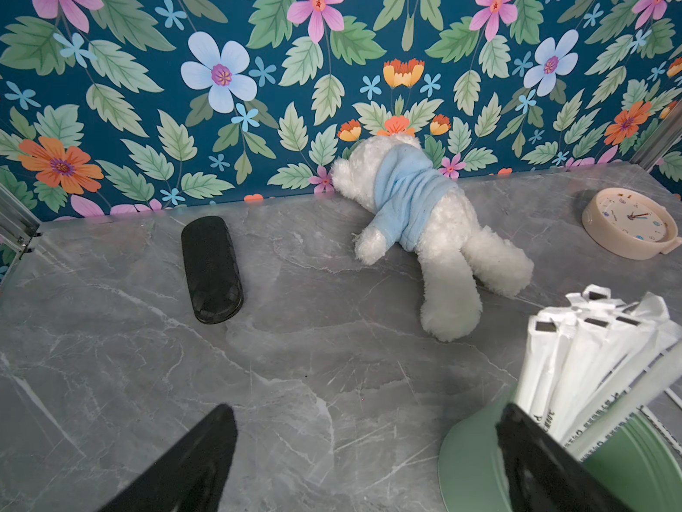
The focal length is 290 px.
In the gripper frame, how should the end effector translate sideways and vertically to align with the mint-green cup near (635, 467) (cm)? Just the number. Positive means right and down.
16.1, 10.1
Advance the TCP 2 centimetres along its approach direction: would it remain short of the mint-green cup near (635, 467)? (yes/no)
Yes
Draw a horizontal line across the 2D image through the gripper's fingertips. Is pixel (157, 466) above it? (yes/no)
No
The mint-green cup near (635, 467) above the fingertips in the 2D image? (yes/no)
No
